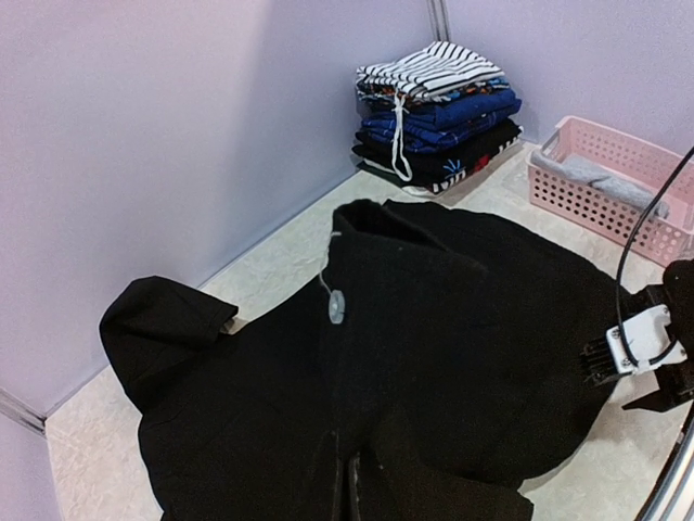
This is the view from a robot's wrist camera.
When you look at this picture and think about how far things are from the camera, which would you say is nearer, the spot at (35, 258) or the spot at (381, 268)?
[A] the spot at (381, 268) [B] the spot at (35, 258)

A

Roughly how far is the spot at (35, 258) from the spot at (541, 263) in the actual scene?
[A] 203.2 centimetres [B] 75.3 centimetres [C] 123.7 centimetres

B

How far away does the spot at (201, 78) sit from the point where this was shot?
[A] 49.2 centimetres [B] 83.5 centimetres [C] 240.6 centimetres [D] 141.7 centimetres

A

